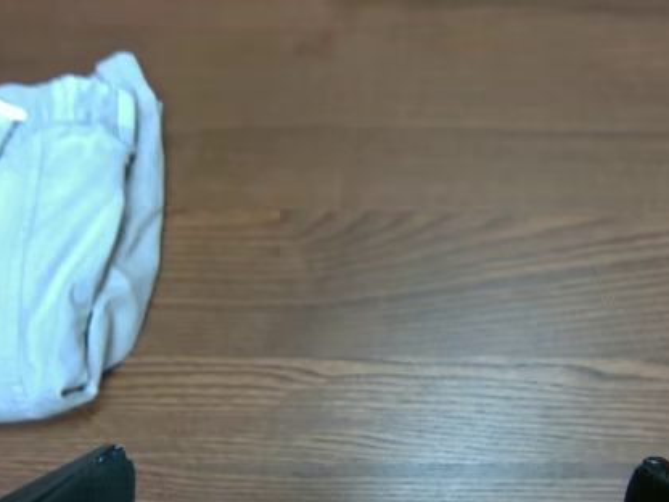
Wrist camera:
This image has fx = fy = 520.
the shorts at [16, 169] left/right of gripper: Left
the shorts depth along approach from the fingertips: 28.7 centimetres
